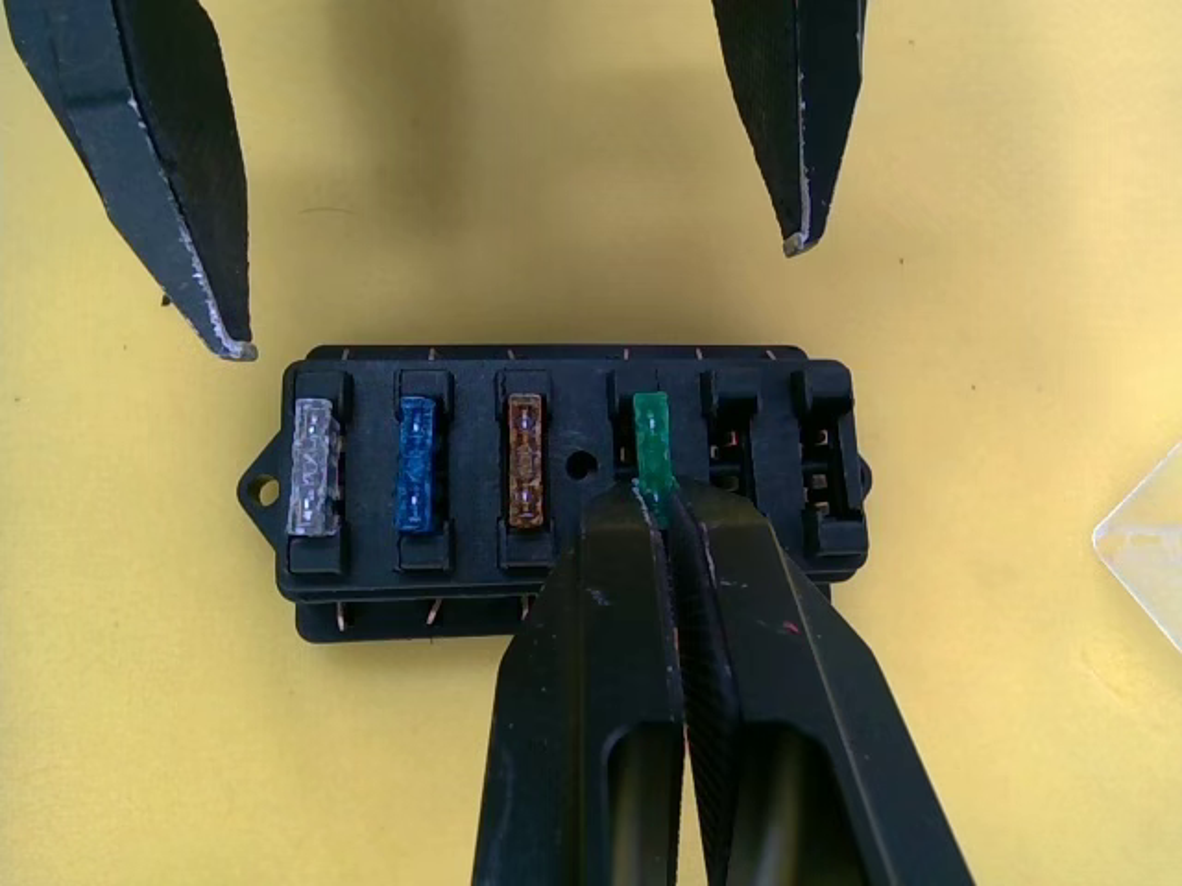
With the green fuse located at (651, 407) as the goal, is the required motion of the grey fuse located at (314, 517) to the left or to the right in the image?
Right
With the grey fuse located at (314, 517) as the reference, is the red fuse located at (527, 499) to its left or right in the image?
Right
